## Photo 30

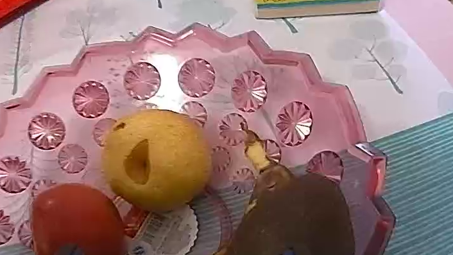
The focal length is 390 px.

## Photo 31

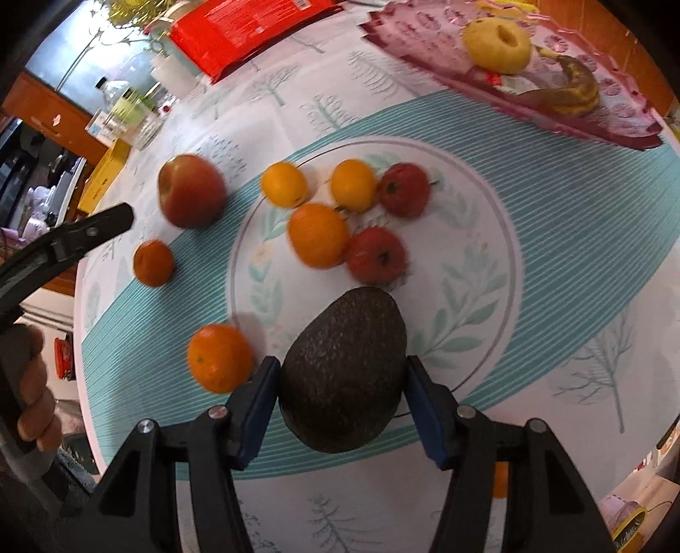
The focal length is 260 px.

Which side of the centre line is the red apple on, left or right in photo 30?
left
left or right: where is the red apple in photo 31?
left
